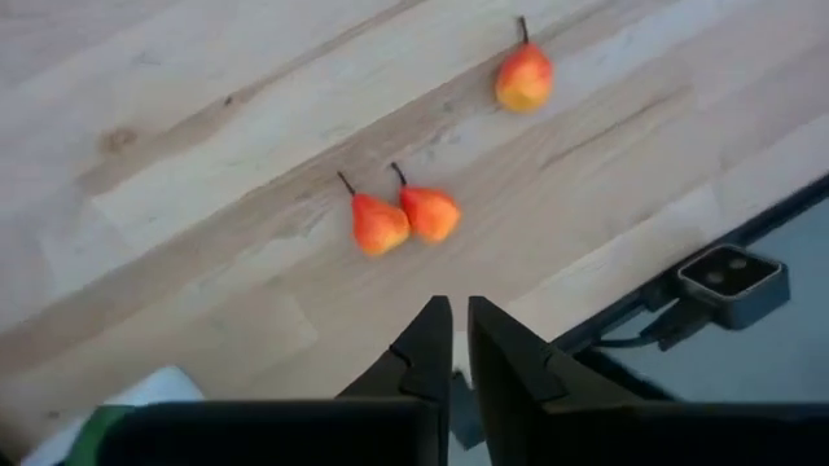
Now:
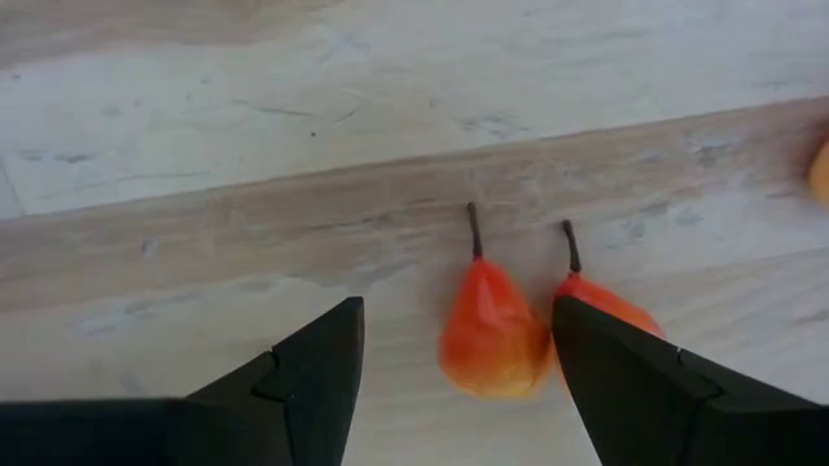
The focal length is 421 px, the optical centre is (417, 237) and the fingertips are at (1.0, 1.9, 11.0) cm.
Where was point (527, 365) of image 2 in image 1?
[394, 231]
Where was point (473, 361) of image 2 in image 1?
[372, 241]
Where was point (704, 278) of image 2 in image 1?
[477, 165]
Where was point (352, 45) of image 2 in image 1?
[259, 120]
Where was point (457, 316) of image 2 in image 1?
[357, 226]
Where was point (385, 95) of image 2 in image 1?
[281, 137]
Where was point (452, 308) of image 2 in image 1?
[354, 224]
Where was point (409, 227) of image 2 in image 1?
[317, 194]
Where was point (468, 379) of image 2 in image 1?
[369, 251]
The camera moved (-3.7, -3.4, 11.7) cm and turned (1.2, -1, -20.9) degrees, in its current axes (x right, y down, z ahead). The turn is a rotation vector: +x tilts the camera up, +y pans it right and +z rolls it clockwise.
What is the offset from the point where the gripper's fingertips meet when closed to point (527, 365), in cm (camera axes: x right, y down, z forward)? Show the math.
Match in image 1: (394, 231)
Lens distortion: small
Without the rotation = (394, 231) rotated by (-1.2, 1, 20.9) degrees = (403, 233)
Disparity in y = 233 - 365 = -132 px
Pixels from centre = 233 - 237 = -4 px
Depth = (focal length · move down - pixels from centre · move ahead) / disparity = (421 · (-3.4) - (-4) · 11.7) / (-132) = (-1431.4 - (-46.8)) / (-132) = -1384.6 / (-132) = 10.5 cm
Right of the camera = (x - centre x) · depth / focal length = (527 - 417) · 10.5 / 421 = 2.7 cm
Down from the camera = (y - centre y) · depth / focal length = (365 - 237) · 10.5 / 421 = 3.2 cm
From the fingertips = (right, down, depth) - fingertips = (2.7, 3.2, 10.5) - (1.0, 1.9, 11.0) = (1.7, 1.3, -0.5) cm
Between the fingers? maybe
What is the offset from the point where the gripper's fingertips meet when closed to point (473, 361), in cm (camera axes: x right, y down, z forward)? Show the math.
Match in image 1: (372, 241)
Lens distortion: small
Without the rotation = (372, 241) rotated by (-1.2, 1, 20.9) degrees = (379, 235)
Disparity in y = 235 - 361 = -126 px
Pixels from centre = 235 - 237 = -2 px
Depth = (focal length · move down - pixels from centre · move ahead) / disparity = (421 · (-3.4) - (-2) · 11.7) / (-126) = (-1431.4 - (-23.4)) / (-126) = -1408 / (-126) = 11.2 cm
Right of the camera = (x - centre x) · depth / focal length = (473 - 417) · 11.2 / 421 = 1.5 cm
Down from the camera = (y - centre y) · depth / focal length = (361 - 237) · 11.2 / 421 = 3.3 cm
From the fingertips = (right, down, depth) - fingertips = (1.5, 3.3, 11.2) - (1.0, 1.9, 11.0) = (0.5, 1.4, 0.2) cm
Between the fingers? maybe
